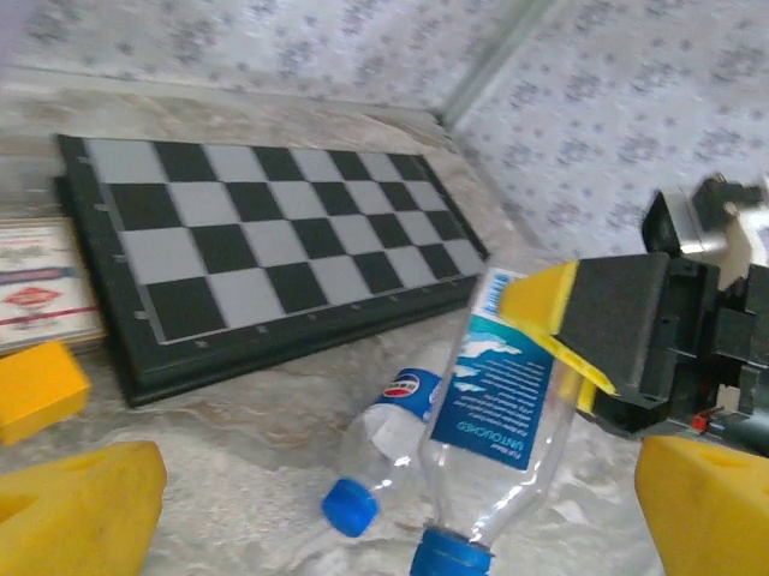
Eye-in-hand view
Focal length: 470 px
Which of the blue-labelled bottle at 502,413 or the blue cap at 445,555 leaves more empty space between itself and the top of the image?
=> The blue cap
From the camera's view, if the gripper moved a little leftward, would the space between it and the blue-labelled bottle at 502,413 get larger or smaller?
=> Larger
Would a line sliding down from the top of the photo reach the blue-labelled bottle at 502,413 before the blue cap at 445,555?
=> Yes
